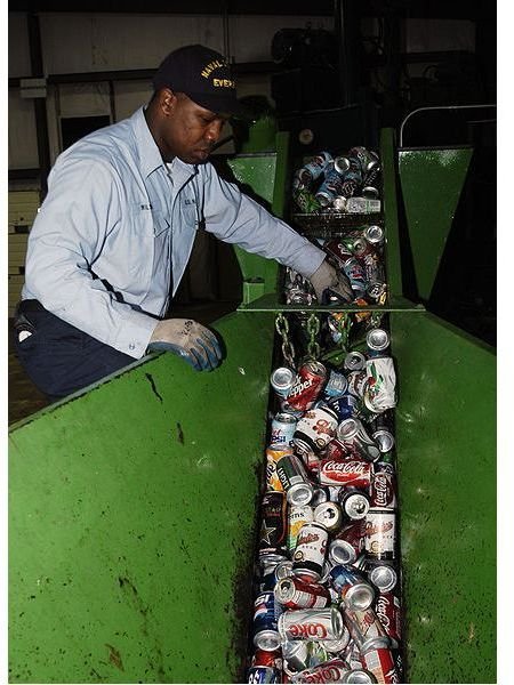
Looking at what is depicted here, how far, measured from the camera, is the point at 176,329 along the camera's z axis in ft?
6.91

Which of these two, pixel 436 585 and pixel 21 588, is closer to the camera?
pixel 21 588

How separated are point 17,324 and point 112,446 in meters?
0.80

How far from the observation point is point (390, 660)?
2.00 meters

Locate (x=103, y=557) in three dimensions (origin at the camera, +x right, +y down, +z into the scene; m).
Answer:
(-0.37, 0.52, 1.71)

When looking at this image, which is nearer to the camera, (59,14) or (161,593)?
(161,593)

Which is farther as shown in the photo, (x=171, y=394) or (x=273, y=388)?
(x=273, y=388)

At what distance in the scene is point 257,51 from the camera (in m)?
10.1

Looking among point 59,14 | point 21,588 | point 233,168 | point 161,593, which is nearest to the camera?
point 21,588

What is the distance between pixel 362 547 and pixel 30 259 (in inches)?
56.2

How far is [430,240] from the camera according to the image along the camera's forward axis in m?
3.98

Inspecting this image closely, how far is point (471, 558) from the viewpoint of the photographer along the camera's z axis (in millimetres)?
1843

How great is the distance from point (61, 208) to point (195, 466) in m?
0.90

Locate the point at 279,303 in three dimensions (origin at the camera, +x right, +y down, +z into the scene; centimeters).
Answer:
(10, -18, 322)

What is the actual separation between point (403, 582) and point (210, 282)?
8652 mm

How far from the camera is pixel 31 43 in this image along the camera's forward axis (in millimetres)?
10133

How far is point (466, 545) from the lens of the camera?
1873mm

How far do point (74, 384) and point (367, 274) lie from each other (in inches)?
64.7

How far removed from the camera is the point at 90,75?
10.2m

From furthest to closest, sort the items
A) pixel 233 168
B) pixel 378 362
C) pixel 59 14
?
pixel 59 14
pixel 233 168
pixel 378 362

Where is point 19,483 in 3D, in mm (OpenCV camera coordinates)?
(-518, 309, 1542)

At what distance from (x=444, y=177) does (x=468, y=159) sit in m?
0.17

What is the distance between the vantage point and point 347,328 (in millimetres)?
2951
